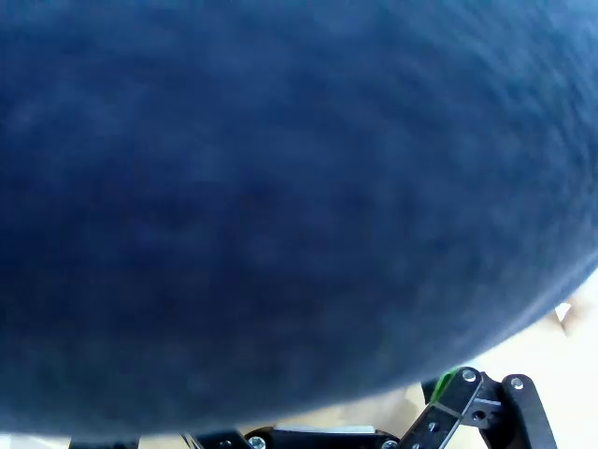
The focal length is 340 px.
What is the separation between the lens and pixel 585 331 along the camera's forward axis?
0.263 metres
